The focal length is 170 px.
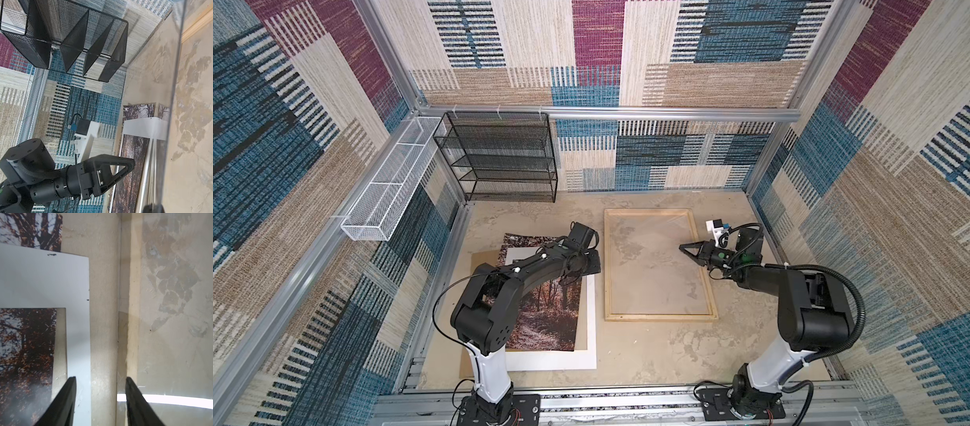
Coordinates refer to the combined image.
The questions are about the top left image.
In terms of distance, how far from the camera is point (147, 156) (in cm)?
39.3

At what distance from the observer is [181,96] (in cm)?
29.4

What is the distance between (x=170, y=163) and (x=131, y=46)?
1.844 feet

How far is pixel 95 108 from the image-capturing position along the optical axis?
0.93 m

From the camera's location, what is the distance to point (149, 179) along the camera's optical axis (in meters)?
0.35

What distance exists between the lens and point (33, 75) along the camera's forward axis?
899 millimetres

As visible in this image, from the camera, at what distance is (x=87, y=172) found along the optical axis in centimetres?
34.3

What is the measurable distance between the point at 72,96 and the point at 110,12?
44.8cm

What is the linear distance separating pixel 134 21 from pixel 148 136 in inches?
15.02

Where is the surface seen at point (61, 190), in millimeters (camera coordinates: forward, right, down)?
(361, -85, 159)

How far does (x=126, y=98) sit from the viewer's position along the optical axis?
30.01 inches

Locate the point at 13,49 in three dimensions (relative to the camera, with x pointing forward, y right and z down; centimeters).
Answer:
(91.1, -39.0, -23.0)

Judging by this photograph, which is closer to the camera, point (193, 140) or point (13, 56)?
point (193, 140)

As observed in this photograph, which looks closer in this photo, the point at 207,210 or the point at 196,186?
the point at 207,210

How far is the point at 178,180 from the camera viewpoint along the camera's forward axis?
0.826 ft

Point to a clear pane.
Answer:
(164, 127)

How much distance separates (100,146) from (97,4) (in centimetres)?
59.5

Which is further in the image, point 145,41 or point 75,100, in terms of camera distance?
point 75,100
